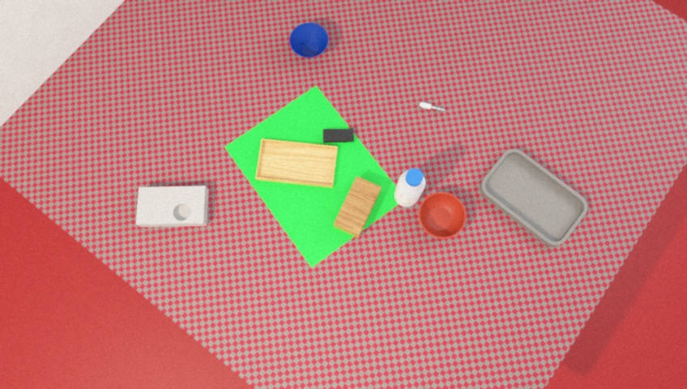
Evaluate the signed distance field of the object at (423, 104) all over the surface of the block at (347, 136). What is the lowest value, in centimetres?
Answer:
14.6 cm
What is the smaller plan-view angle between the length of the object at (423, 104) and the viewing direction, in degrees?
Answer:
74°
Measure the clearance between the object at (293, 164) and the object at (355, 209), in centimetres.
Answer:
3.6 cm
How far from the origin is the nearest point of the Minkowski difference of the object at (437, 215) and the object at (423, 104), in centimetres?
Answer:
18.1 cm
